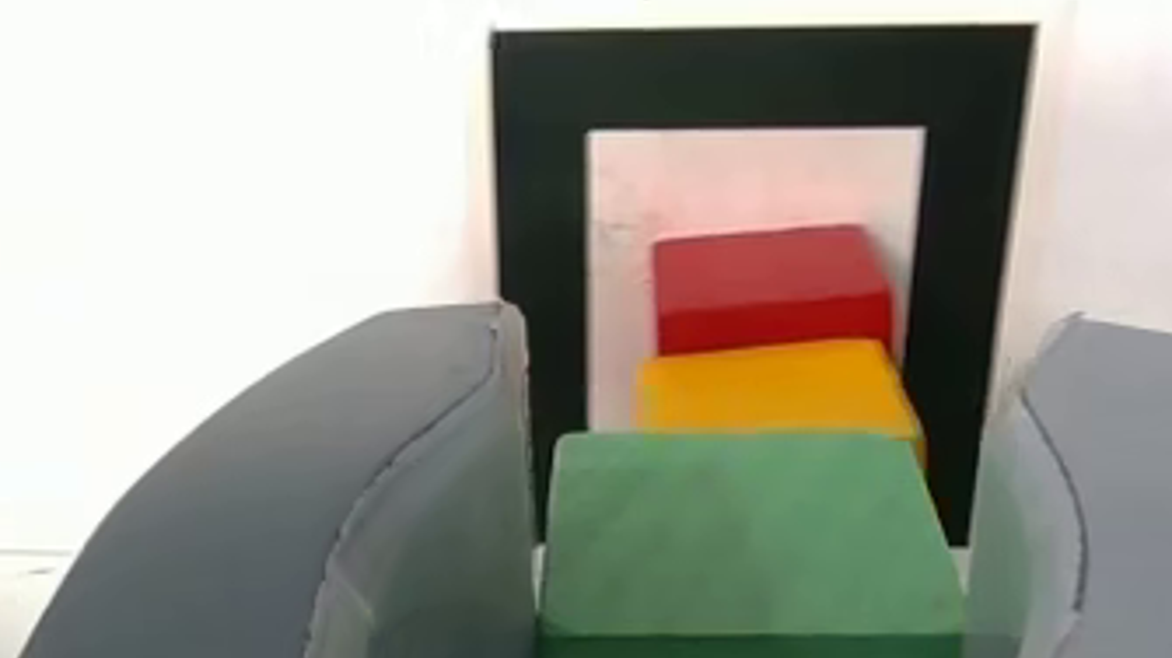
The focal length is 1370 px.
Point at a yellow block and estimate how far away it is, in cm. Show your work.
Position in the image: (806, 386)
Opposite edges: (643, 369), (910, 406)
Apparent size = sqrt((910 - 643)**2 + (406 - 369)**2) = 270 px
True size ~ 4.3 cm
Depth = focal length * true size / apparent size = 1370 * 4.3 / 270 = 21.8 cm
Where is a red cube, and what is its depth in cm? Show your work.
Position in the image: (753, 285)
Opposite edges: (656, 292), (890, 288)
Apparent size = sqrt((890 - 656)**2 + (292 - 288)**2) = 234 px
True size ~ 3.9 cm
Depth = focal length * true size / apparent size = 1370 * 3.9 / 234 = 22.8 cm
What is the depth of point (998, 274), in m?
0.26
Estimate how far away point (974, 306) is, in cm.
26.3
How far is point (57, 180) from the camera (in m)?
0.26
